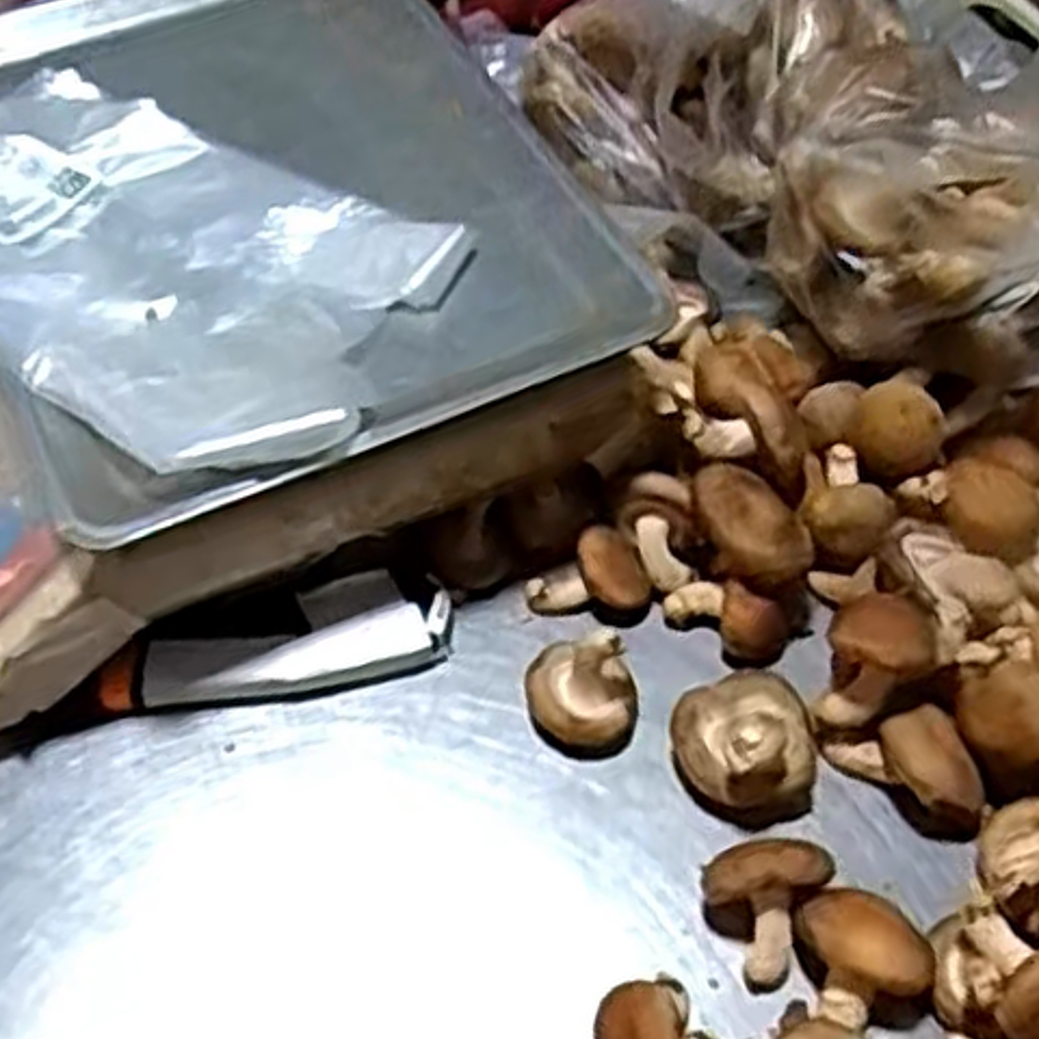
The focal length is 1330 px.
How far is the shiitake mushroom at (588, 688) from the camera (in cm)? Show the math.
Opposite edges: (595, 632), (594, 759)
Actual size ≈ 4.9 cm
Apparent size = sqrt((595 - 594)^2 + (759 - 632)^2) = 127 px
Depth = focal length * actual size / apparent size = 1330 * 4.9 / 127 = 51.3 cm
